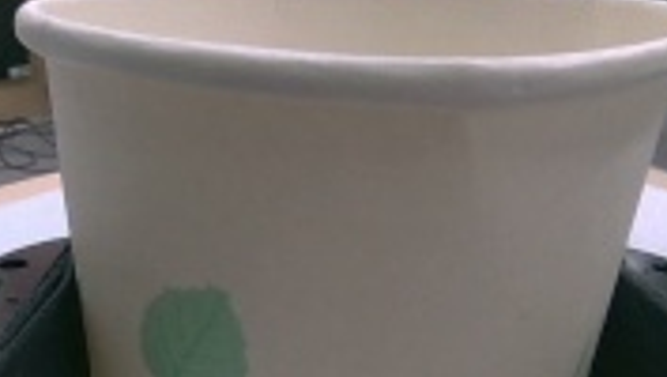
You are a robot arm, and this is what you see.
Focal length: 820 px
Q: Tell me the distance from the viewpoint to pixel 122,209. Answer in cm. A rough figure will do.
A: 7
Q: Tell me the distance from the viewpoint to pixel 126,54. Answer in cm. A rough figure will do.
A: 6
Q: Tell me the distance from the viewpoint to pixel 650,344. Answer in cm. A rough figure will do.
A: 8
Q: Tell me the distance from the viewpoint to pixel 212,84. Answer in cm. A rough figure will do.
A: 6
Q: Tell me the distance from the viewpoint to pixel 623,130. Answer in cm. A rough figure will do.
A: 7
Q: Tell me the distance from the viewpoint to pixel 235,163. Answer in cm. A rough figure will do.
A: 6
